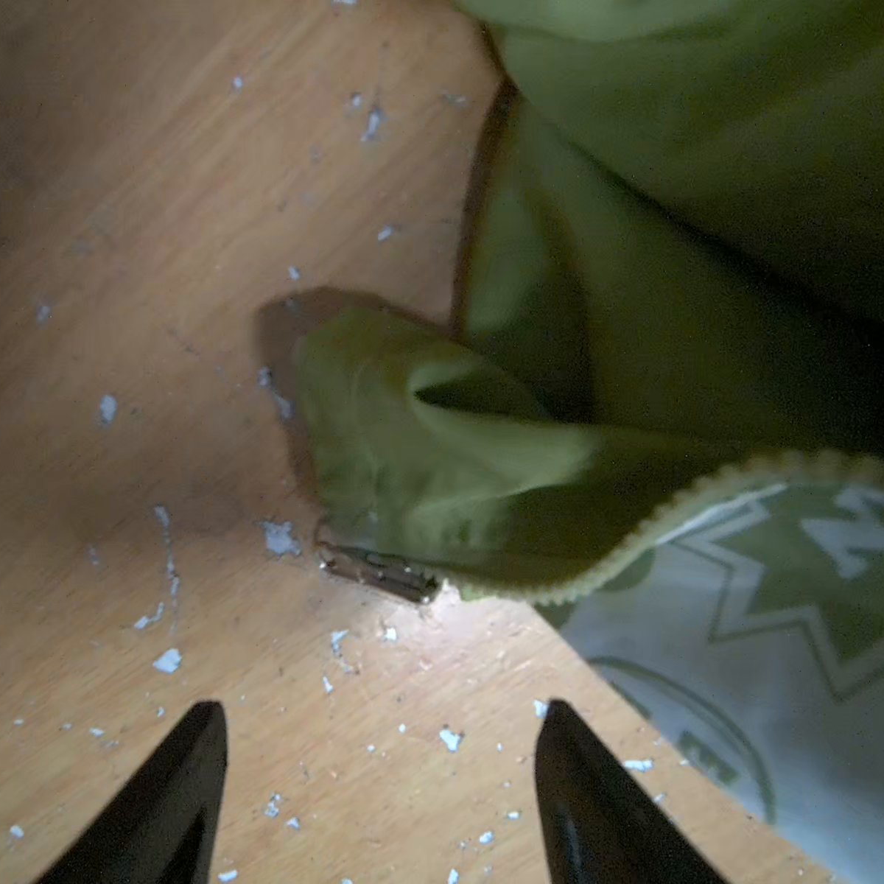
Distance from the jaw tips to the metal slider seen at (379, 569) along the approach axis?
4.1 centimetres.

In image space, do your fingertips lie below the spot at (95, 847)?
No.

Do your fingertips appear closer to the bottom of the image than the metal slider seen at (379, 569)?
Yes.

